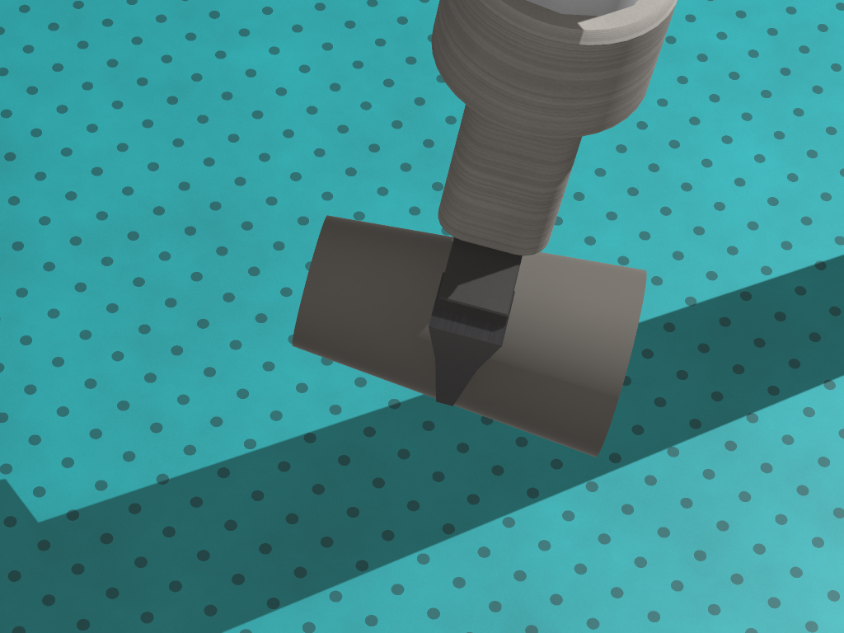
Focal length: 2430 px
### If you measured straight from the cup at x=539, y=354 to point x=329, y=305 with a ruler, what would you get? Roughly is fine. Answer in a sentence.
A string stretched from the cup at x=539, y=354 to point x=329, y=305 would measure 0.07 metres.

### Say the depth of the cup at x=539, y=354. Roughly is fine. Answer in a sentence.
As far as I can tell, the cup at x=539, y=354 is 0.80 metres from the camera.

### Is the distance from the camera to point x=682, y=24 smaller than the distance from the camera to point x=451, y=309? Return a boolean.
false

### Estimate depth: point x=439, y=271. Roughly is fine. Tell me briefly.
From the lens, point x=439, y=271 is about 0.81 metres away.

### I want to know how far point x=451, y=309 is from point x=682, y=24. Roughly is fine. Answer in a sentence.
Measured point to point, point x=451, y=309 and point x=682, y=24 are 0.62 metres apart.

### Which is at less depth: point x=329, y=305 or point x=719, y=22? Answer in a sentence.
Point x=329, y=305 and point x=719, y=22 differ in depth, and the closer of them is point x=329, y=305.

### Who is nearer to the camera, point x=576, y=295 or point x=732, y=53? Answer in a sentence.
Comparing how far point x=576, y=295 and point x=732, y=53 are from the camera, the nearer is point x=576, y=295.

